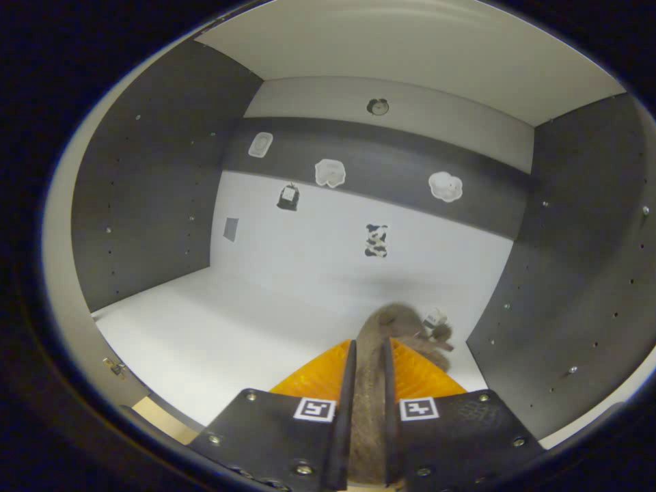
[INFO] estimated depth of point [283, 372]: 202 mm
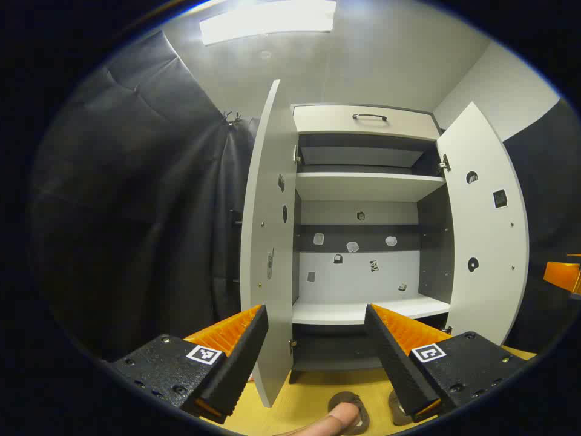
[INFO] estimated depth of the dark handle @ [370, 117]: 532 mm
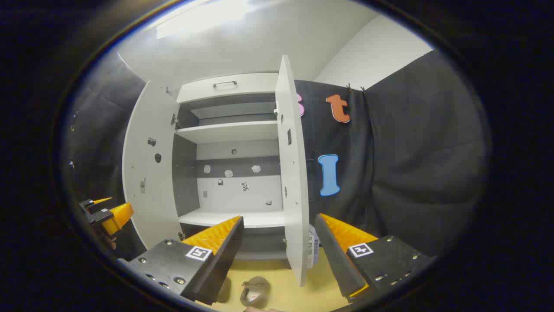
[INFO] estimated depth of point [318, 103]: 983 mm
